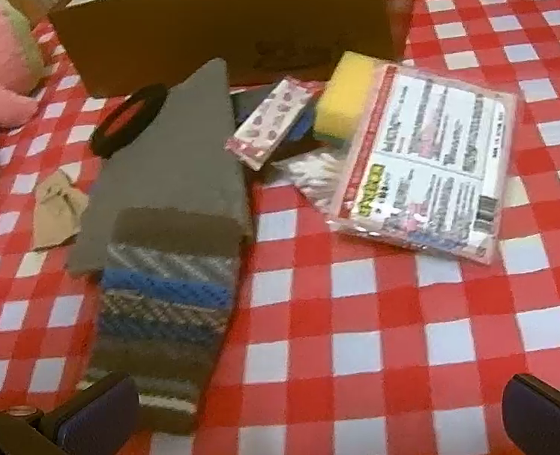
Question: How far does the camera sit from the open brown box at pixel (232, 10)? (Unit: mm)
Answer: 464 millimetres

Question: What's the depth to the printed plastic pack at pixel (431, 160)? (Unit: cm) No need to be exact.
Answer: 36 centimetres

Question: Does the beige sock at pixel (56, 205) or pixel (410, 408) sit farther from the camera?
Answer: the beige sock at pixel (56, 205)

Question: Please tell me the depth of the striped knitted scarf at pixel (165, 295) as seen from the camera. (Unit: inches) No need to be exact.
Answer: 14 inches

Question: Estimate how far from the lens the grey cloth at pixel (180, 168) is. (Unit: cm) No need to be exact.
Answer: 42 centimetres

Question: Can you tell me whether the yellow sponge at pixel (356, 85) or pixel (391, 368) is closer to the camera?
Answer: pixel (391, 368)

